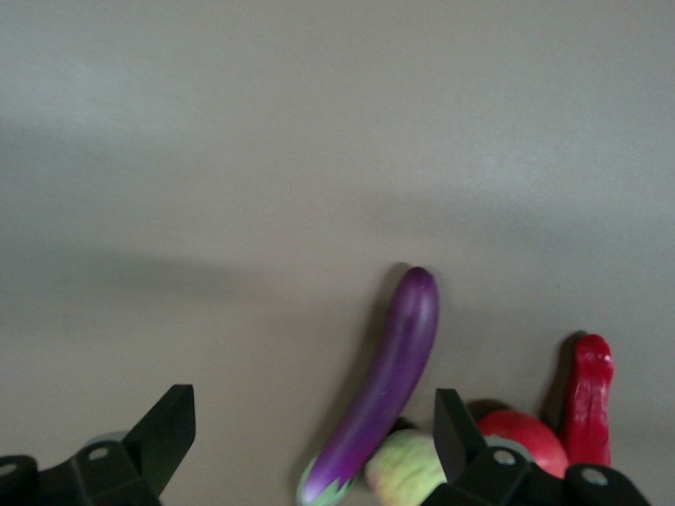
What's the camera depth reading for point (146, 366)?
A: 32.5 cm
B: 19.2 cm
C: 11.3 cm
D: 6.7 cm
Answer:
A
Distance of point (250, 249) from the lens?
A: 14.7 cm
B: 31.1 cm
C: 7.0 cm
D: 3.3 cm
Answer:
B
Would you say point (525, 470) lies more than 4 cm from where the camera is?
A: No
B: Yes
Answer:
B
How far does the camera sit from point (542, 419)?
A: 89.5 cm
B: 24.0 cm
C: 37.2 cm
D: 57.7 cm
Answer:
C
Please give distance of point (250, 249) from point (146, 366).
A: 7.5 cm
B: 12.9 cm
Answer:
B
